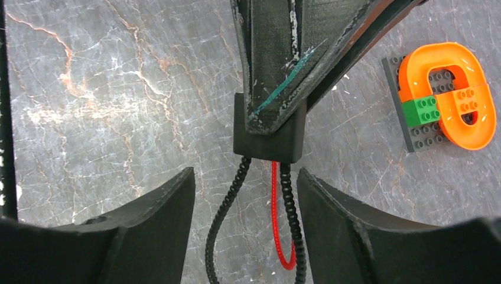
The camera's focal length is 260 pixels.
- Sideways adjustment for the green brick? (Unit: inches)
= right: 8.2
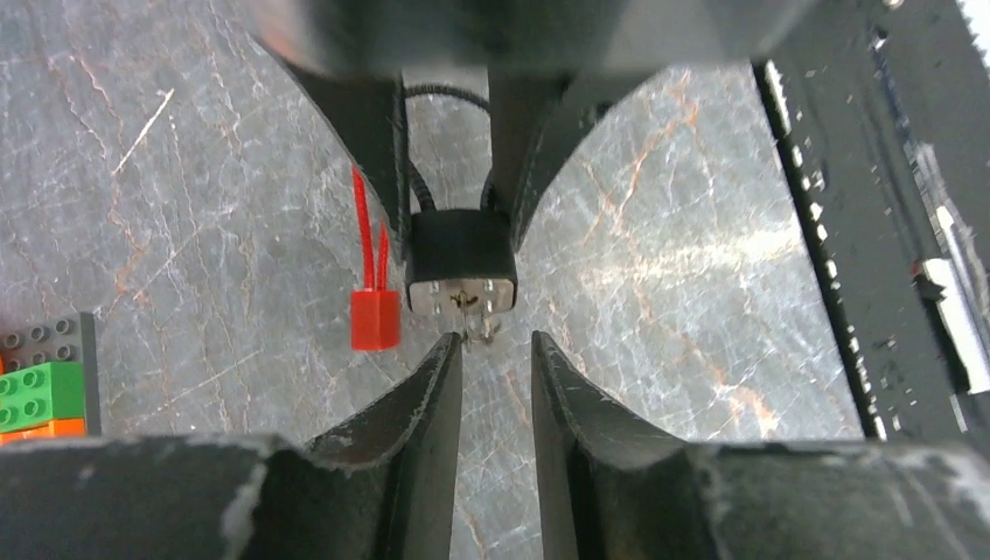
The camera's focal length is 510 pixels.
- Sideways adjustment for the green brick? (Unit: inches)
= left: 9.7
